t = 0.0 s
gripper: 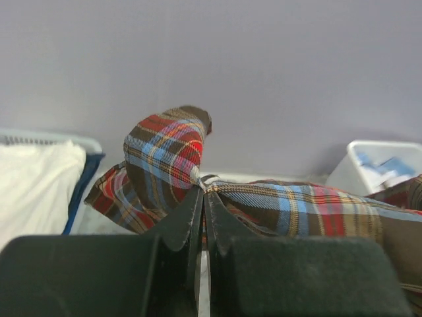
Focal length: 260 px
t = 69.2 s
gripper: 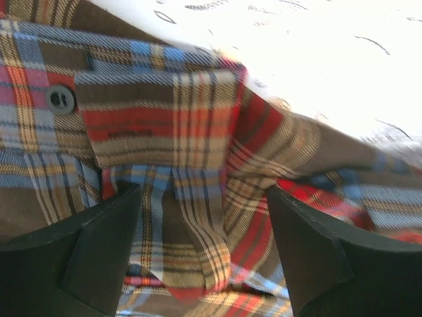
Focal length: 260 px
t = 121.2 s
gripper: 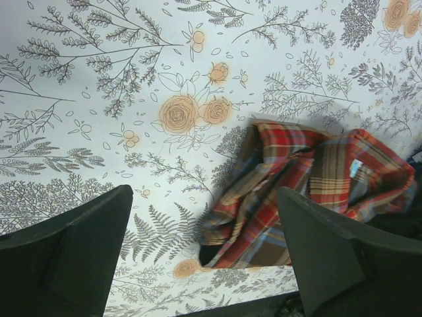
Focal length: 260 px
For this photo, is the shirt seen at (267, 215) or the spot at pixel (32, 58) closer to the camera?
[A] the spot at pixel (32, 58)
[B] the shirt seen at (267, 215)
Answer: A
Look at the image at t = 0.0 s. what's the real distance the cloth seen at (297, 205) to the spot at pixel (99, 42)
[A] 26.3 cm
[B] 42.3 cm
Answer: B
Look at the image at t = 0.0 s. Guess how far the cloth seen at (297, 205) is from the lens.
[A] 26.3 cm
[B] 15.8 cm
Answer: B
